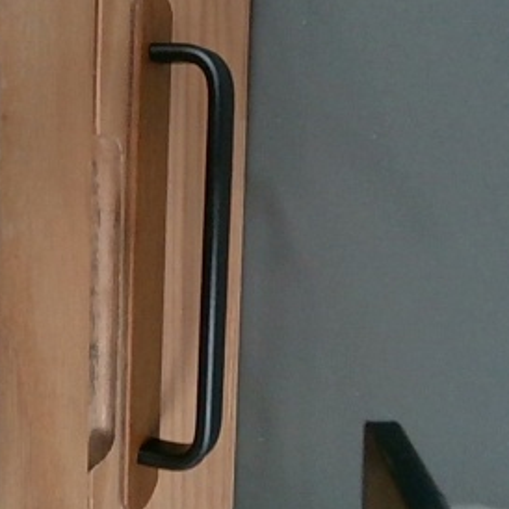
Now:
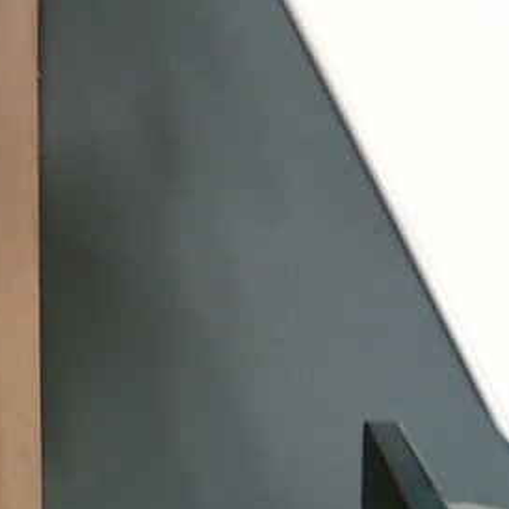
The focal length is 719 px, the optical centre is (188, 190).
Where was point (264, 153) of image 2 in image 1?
[494, 151]
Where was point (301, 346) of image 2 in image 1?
out of view
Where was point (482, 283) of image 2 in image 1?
out of view
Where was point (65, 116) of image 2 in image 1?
[277, 110]
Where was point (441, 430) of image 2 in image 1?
out of view
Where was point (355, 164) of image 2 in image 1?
out of view
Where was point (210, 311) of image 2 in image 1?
[427, 311]
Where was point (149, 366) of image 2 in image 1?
[358, 365]
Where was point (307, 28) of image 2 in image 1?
out of view
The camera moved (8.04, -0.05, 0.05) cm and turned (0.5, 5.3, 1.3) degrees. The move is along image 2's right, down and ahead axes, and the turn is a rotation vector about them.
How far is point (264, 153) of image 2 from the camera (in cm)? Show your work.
Match in image 1: (494, 151)
Lens distortion: small
Corrected for the turn = (494, 151) rotated by (-0.5, -5.3, -1.3) degrees = (417, 153)
Shift in x = 417 - 264 = 153 px
Pixels from centre = 417 - 188 = 229 px
Depth = (focal length * move right - pixels from centre * move ahead) / shift = (719 * 8.04 - 229 * 0.05) / 153 = (5780.76 - 11.45) / 153 = 5769.31 / 153 = 37.7 cm
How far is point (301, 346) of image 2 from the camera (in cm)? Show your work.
Match in image 1: out of view, so can't triangulate
Estimated depth ≈ 37.3 cm
